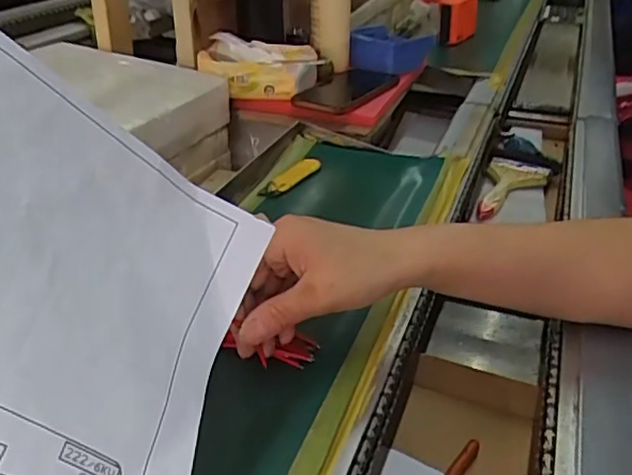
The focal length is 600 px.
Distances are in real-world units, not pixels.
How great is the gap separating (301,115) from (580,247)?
0.438m

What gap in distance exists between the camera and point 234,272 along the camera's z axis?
226 millimetres

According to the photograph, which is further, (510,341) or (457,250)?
(510,341)

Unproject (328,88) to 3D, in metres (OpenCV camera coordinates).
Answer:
(0.017, -0.213, 0.870)

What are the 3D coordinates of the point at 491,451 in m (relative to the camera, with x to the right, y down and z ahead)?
(0.137, 0.168, 0.472)

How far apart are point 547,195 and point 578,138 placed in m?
0.119

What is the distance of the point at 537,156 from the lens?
901mm

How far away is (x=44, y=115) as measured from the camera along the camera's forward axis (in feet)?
0.653

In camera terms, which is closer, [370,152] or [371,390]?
[371,390]

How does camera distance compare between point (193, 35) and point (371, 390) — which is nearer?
point (371, 390)

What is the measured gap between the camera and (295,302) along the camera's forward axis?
13.59 inches

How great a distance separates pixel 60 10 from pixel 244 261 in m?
1.512

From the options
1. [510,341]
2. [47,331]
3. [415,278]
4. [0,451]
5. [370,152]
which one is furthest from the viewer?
[370,152]

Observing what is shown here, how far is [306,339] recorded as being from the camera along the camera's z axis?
39.8cm

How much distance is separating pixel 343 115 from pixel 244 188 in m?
0.203

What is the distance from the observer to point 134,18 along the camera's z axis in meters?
1.281

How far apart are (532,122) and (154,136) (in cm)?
68.1

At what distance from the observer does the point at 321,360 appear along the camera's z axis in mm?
389

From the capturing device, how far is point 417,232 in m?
0.377

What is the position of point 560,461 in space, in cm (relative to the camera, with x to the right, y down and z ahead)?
(13.4, 12.3, 33.2)

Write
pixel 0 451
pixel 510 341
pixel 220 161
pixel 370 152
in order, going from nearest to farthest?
pixel 0 451, pixel 510 341, pixel 370 152, pixel 220 161

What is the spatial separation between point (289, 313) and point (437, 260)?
0.310 feet

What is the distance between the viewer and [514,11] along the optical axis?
1.643 meters
